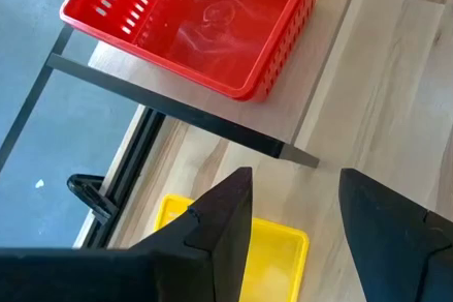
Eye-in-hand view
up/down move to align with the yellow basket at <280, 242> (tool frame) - 18.4 cm down
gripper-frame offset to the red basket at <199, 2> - 7.0 cm left; 5.7 cm up; 19.5 cm forward
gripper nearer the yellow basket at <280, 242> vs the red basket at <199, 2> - The red basket
